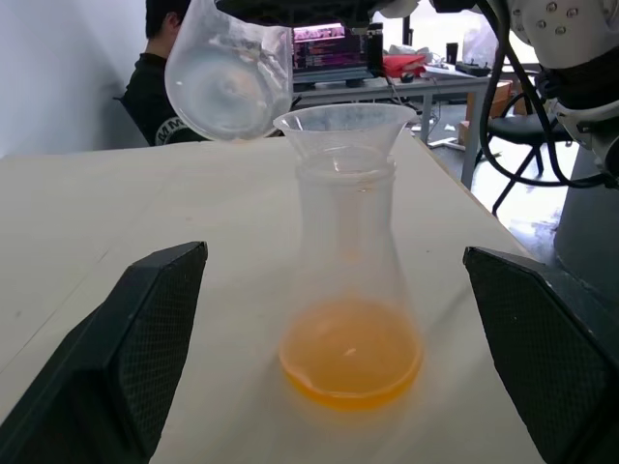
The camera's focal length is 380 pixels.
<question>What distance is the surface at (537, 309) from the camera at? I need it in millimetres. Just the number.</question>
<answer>70</answer>
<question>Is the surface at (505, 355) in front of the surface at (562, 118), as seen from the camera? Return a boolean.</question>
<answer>True</answer>
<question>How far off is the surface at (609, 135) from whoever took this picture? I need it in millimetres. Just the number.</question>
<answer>265</answer>
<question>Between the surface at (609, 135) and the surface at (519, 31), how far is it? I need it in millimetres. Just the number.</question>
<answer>99</answer>
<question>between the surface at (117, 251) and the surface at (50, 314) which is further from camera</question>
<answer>surface at (117, 251)</answer>
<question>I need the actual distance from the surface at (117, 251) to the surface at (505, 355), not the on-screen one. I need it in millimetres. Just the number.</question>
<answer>366</answer>
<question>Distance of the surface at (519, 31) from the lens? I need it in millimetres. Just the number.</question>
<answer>253</answer>
